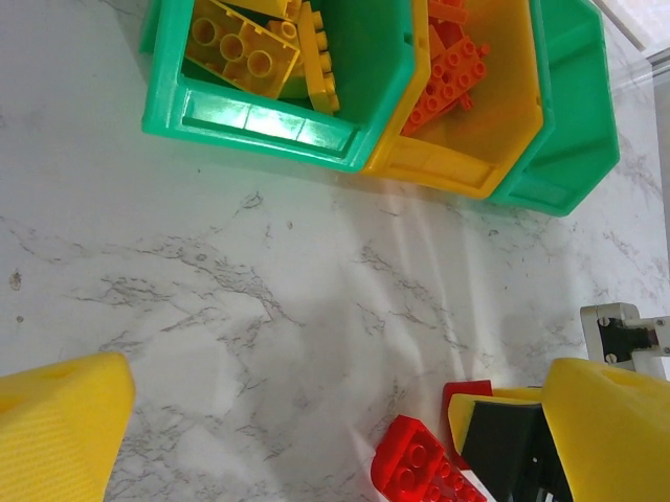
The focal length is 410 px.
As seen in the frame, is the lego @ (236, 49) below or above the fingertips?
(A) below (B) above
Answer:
B
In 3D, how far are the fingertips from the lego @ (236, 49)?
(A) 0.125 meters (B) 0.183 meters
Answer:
B
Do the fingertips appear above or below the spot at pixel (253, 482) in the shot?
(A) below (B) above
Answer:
B
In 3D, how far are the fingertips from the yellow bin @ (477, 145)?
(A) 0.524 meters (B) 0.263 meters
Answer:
B
